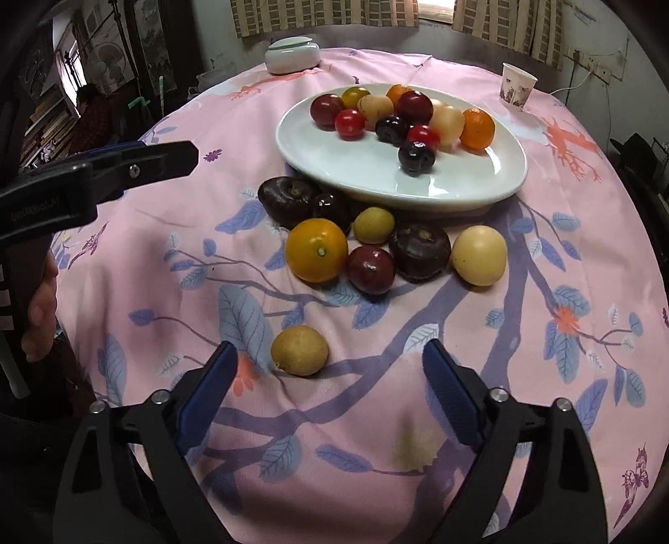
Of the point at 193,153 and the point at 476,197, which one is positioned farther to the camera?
the point at 476,197

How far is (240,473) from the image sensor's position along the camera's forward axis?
0.086 m

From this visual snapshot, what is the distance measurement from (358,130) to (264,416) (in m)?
0.254

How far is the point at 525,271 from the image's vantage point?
15.1 centimetres

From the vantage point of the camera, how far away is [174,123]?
0.362m

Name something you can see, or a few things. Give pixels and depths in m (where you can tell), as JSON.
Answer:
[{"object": "table", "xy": [564, 376]}, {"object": "lidded jar", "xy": [293, 55], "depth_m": 0.425}, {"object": "lone tan fruit", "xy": [298, 350], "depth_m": 0.119}, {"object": "yellow-orange fruit", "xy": [316, 250], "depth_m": 0.134}, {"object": "paper cup", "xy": [516, 86]}, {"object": "white plate", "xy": [481, 184], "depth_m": 0.191}]

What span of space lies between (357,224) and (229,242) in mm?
99

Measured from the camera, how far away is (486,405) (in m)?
0.063

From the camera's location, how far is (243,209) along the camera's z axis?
0.681ft

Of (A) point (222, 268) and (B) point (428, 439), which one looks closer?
(B) point (428, 439)

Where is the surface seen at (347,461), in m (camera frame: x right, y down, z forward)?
(0.007, 0.082, 0.090)

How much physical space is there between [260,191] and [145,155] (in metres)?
0.102

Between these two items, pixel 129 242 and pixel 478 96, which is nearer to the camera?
pixel 129 242

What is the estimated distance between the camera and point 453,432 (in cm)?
10.5

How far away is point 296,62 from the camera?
1.454ft

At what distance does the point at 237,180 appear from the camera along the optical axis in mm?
234

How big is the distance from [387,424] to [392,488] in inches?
1.40

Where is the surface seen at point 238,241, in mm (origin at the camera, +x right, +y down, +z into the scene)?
(-70, -24, 187)
